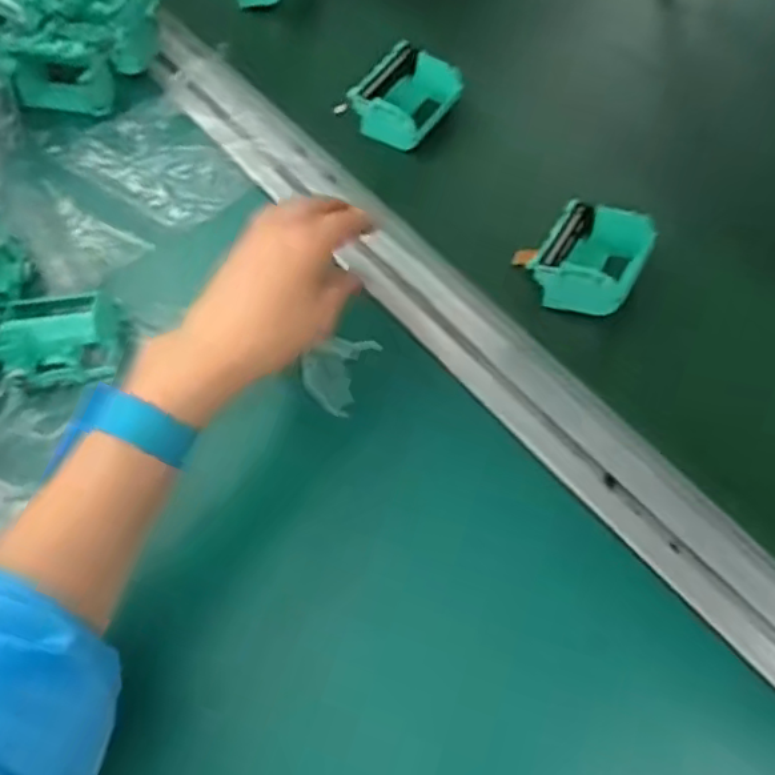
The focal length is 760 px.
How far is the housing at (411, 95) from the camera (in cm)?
56.9
